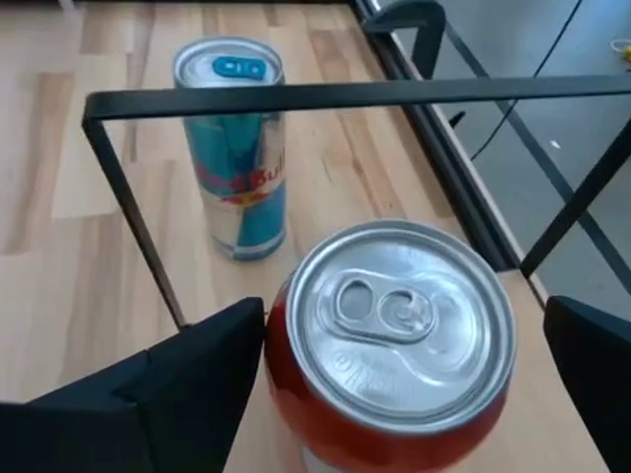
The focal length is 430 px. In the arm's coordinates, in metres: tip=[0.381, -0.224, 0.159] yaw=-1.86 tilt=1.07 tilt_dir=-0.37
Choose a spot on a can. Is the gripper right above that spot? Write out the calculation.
Can: pixel (392, 339)
Going straight down, the gripper lands at: (411, 309)
Error right in the image ≈ -0.006 m
Error up in the image ≈ -0.011 m
Image right, in the arm's axes = (cos(yaw), sin(yaw)) = (cos(-1.86), sin(-1.86)) = (-0.285, -0.958)
Image up, in the arm's axes = (-sin(yaw), cos(yaw)) = (0.958, -0.285)
Move = error right × image right + error up × image up = -0.006 × (-0.285, -0.958) + (-0.011) × (0.958, -0.285) = (-0.009, 0.009) m
New position = tip + move = (0.381, -0.224) + (-0.009, 0.009) = (0.372, -0.215) m
Distance to move = √((-0.009)² + 0.009²) = 0.013 m
Lined up (within 0.02 m)? 0.013 < 0.02, so yes
